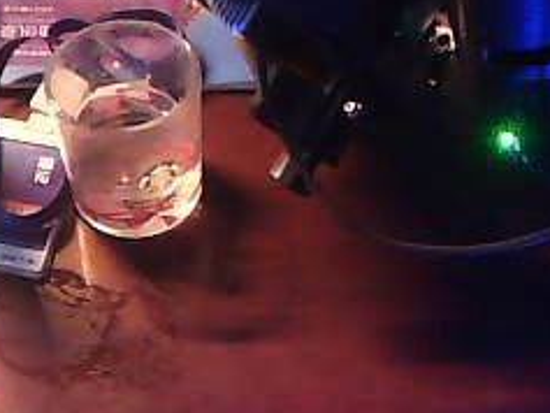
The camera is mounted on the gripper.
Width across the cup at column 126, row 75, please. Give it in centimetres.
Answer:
7.1 centimetres
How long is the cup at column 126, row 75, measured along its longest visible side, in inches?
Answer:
4.5 inches
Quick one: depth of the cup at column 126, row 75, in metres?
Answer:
0.531 metres
